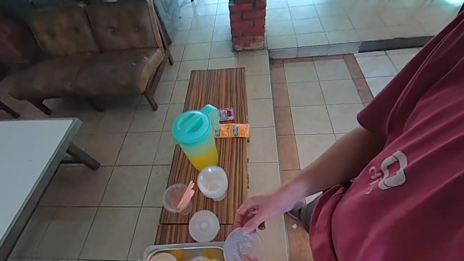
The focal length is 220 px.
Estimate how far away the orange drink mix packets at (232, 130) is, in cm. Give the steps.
Edge pixels: (215, 132), (249, 132)
Real span ≈ 14.4 cm
Span in the image = 249 − 215 = 34 px
Depth = focal length × real span / span in the image = 220 × 14.4 / 34 = 93.2 cm
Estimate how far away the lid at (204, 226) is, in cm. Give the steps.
Edge pixels: (204, 210), (204, 242)
Real span ≈ 10.3 cm
Span in the image = 242 − 210 = 32 px
Depth = focal length × real span / span in the image = 220 × 10.3 / 32 = 70.8 cm
